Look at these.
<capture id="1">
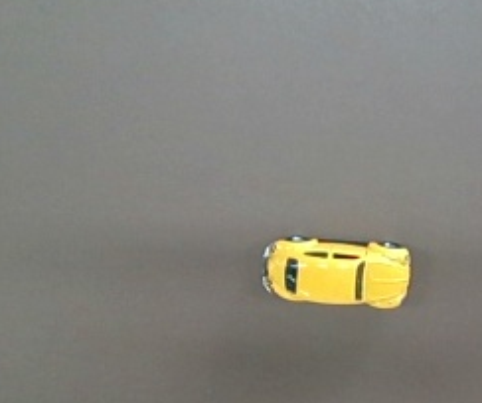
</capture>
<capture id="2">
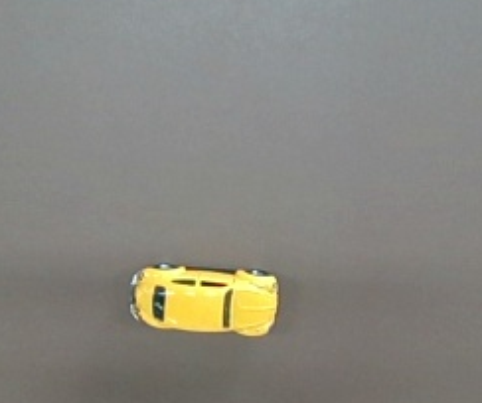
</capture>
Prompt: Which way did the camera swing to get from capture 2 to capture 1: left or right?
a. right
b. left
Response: b. left

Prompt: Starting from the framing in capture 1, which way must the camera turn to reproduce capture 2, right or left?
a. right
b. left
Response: a. right

